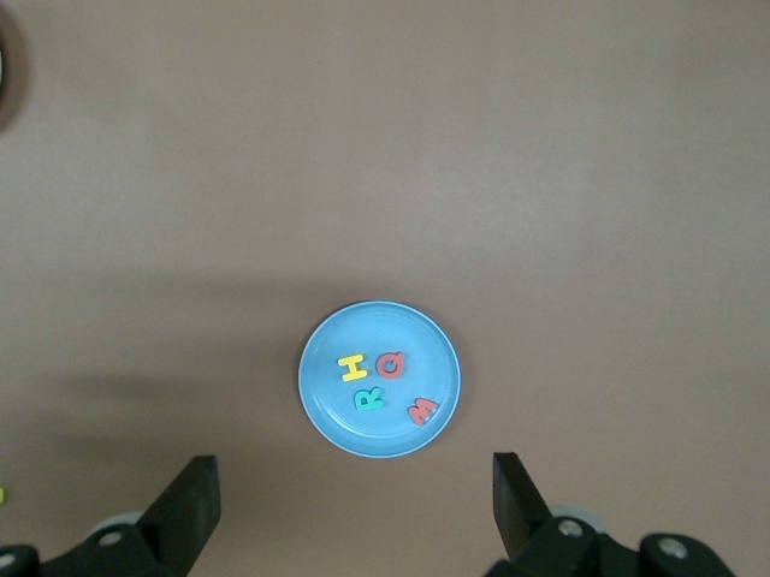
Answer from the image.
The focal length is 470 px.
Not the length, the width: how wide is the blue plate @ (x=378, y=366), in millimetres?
around 197 mm
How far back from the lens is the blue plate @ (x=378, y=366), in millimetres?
around 580 mm
